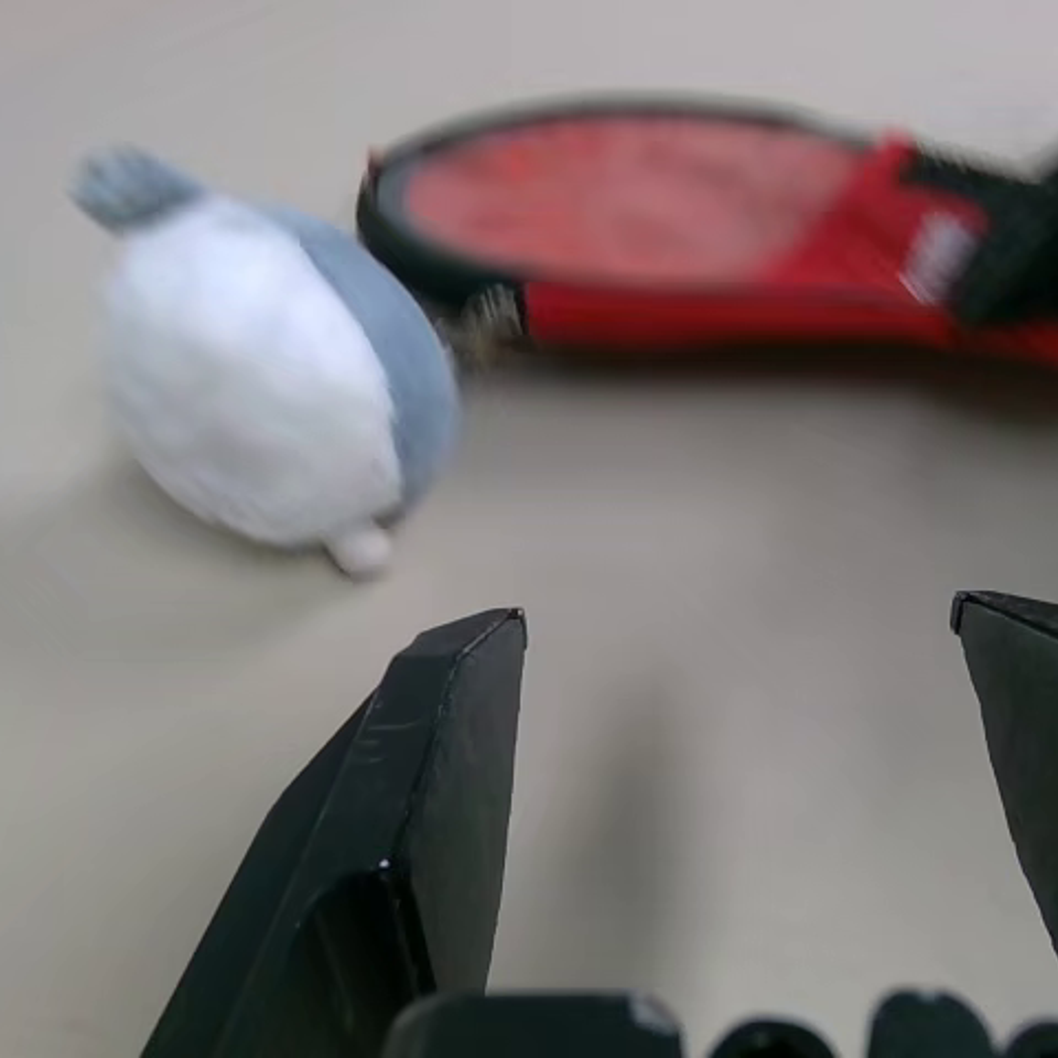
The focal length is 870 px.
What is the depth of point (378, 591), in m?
0.19
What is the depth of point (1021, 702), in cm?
8.9
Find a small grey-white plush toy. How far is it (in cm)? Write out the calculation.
Pixel: (283, 384)
Endpoints: (106, 311), (450, 442)
Apparent size = sqrt((450 - 106)^2 + (442 - 311)^2) = 368 px
Actual size: about 7.2 cm
Distance from the camera = focal length * actual size / apparent size = 870 * 7.2 / 368 = 17.0 cm
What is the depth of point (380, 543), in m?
0.19
